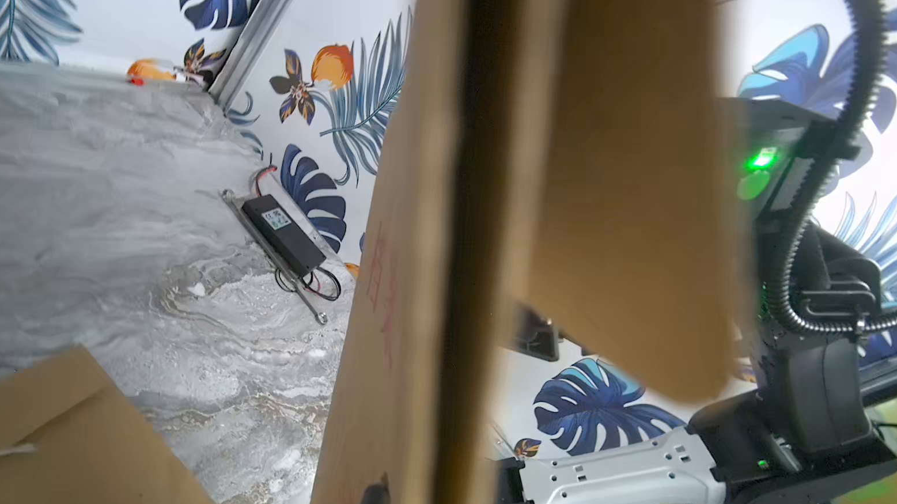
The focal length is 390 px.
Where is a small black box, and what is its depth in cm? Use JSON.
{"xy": [284, 235], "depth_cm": 61.6}
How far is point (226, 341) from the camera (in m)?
0.464
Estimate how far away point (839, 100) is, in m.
0.477
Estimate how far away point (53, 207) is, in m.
0.399
